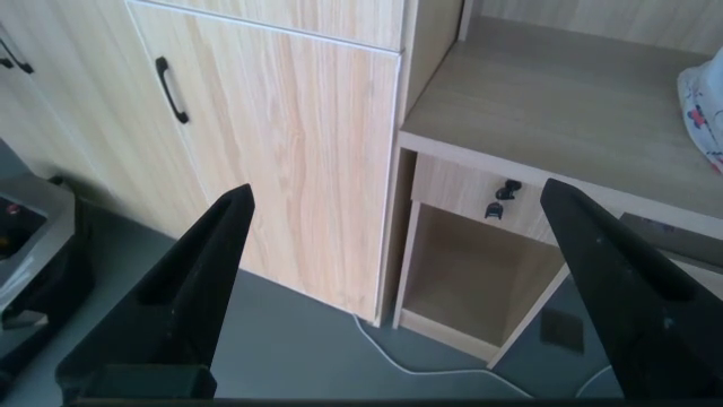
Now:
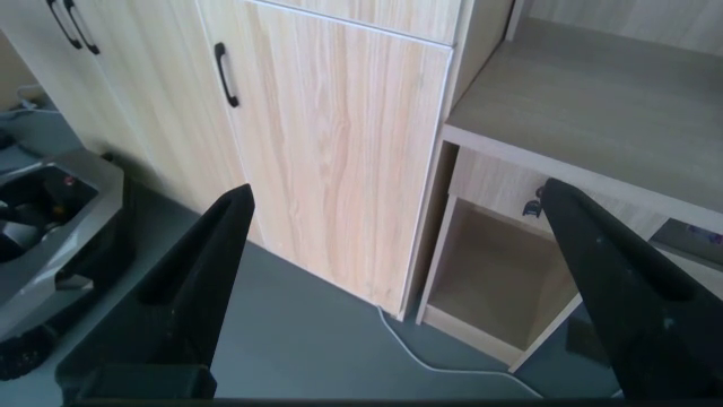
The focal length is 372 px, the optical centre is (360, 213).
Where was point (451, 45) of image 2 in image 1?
[398, 51]
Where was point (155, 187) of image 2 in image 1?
[112, 208]
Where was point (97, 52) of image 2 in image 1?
[31, 71]
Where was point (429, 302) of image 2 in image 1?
[404, 306]
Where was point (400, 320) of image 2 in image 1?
[376, 326]
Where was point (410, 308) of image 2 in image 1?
[385, 313]
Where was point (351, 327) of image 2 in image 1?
[328, 338]
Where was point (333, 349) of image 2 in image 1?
[311, 363]
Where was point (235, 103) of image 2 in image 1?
[184, 119]
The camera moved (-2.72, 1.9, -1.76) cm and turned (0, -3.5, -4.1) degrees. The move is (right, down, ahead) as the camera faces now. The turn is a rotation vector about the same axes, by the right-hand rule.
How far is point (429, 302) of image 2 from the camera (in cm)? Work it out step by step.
Same point in image 1: (404, 306)
Lens distortion: small
With the camera's turn undone = (404, 306) rotated by (0, 3.5, 4.1) degrees = (420, 311)
Parallax in x = 420 − 429 = -9 px, too small to triangulate
Depth ≈ 98.7 cm
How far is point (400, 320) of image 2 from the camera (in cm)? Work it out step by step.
Same point in image 1: (376, 326)
Lens distortion: small
With the camera's turn undone = (376, 326) rotated by (0, 3.5, 4.1) degrees = (391, 328)
Parallax in x = 391 − 400 = -9 px, too small to triangulate
Depth ≈ 105.3 cm
